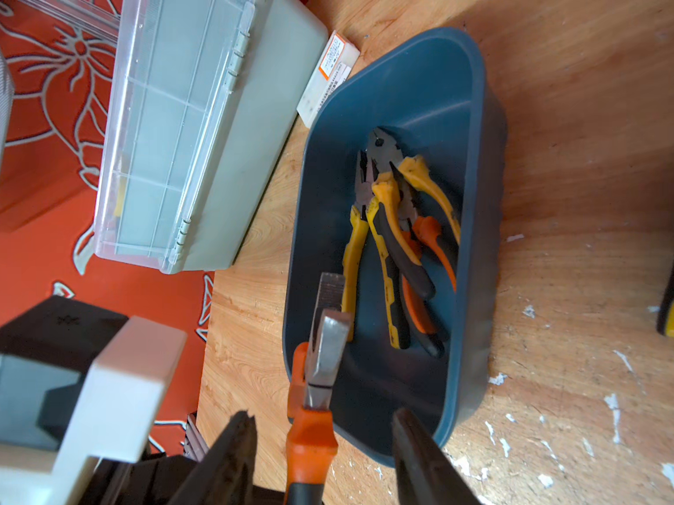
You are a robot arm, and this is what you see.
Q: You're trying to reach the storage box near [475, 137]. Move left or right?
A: right
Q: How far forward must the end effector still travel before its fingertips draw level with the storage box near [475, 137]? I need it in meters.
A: about 0.098 m
